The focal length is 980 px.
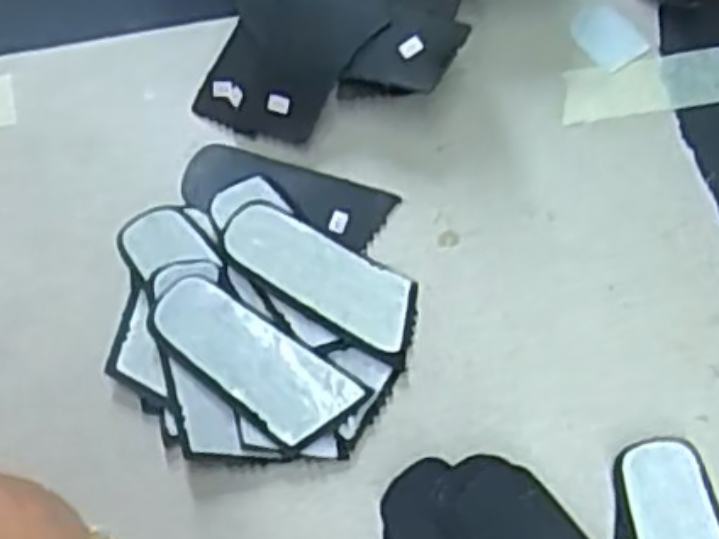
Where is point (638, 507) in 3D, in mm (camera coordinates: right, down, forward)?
(86, 73, 303)

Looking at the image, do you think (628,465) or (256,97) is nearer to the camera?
(628,465)

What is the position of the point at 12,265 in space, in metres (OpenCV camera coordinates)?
(-0.121, -0.001, 0.337)

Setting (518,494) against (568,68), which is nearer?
(518,494)

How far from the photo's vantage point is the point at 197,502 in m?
0.308

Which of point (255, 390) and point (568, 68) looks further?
point (568, 68)

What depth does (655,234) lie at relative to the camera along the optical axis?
13.75 inches

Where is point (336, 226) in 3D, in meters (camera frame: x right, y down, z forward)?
(-0.008, -0.015, 0.344)

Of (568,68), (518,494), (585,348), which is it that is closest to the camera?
(518,494)

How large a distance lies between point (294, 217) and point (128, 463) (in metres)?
0.099

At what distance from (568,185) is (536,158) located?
1.6 centimetres

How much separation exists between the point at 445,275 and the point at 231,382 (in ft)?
0.277

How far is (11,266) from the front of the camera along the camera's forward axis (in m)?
0.337

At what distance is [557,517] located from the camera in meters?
0.297

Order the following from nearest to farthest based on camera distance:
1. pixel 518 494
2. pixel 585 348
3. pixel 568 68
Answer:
pixel 518 494 → pixel 585 348 → pixel 568 68

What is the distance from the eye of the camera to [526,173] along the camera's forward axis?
358mm

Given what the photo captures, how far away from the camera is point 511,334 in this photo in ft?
1.091

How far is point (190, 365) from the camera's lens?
31.0 cm

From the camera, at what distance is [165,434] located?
1.023ft

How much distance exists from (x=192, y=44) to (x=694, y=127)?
0.192m

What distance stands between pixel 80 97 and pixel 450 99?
0.140 meters

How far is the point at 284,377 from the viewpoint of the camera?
0.313m
